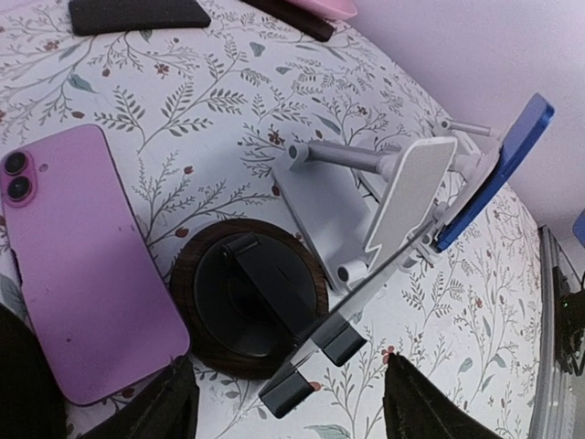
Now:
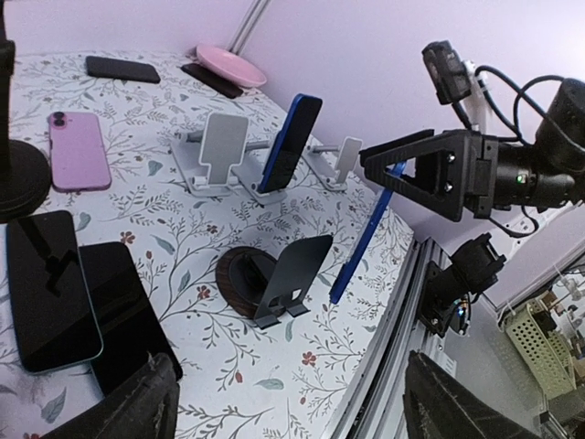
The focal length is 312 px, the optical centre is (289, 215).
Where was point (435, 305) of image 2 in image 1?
[572, 339]
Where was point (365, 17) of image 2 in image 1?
out of view
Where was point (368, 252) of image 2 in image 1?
[521, 285]
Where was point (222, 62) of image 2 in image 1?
out of view
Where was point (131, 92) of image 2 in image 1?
[163, 55]
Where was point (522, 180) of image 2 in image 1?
out of view
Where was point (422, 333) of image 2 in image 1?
[558, 376]
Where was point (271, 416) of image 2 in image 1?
out of view
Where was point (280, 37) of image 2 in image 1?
out of view
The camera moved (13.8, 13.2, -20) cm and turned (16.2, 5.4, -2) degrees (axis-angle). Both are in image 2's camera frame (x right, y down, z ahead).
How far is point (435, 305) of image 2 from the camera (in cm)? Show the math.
Same point in image 1: (572, 339)
Lens distortion: too large to triangulate
Depth ≈ 49.4 cm
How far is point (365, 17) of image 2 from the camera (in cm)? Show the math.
Same point in image 1: out of view, so can't triangulate
Depth ≈ 62.2 cm
